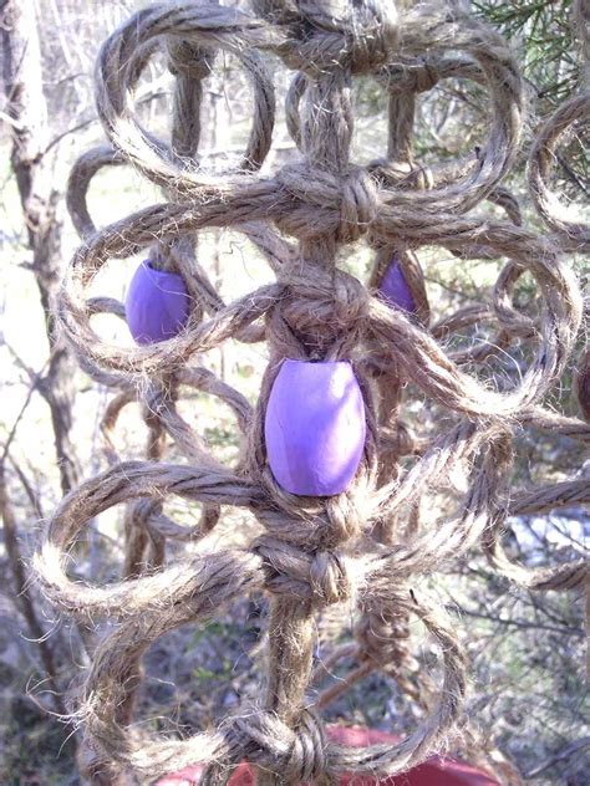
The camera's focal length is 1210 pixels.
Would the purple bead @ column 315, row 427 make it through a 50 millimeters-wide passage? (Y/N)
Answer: Y
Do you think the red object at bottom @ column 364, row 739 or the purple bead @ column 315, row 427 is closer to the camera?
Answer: the purple bead
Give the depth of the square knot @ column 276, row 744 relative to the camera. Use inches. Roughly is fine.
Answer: 12 inches
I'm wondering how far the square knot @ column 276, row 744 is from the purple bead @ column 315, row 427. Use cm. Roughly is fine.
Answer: 8 centimeters
